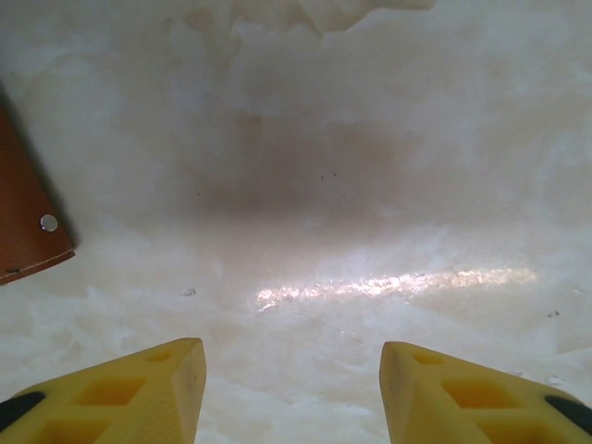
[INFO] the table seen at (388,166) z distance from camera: 12.8 centimeters
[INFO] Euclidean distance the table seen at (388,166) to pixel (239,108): 5.7 centimeters
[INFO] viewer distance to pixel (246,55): 12.3 centimeters
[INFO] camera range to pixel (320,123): 12.7 centimeters
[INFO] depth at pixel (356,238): 13.7 centimeters
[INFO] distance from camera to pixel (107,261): 15.2 centimeters
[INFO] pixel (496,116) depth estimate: 12.0 centimeters
